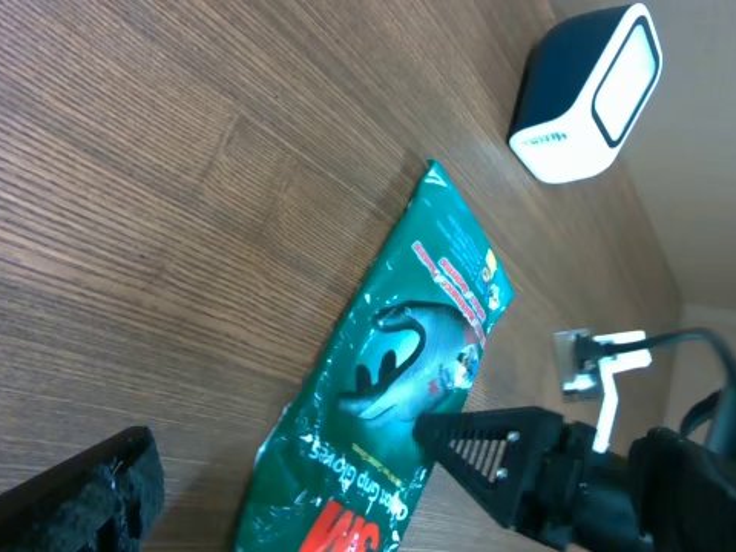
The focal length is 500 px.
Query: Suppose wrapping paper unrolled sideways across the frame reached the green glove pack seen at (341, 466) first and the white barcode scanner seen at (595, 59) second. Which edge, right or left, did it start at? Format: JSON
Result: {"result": "left"}
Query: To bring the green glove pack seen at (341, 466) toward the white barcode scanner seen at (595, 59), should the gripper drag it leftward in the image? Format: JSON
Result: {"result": "no"}
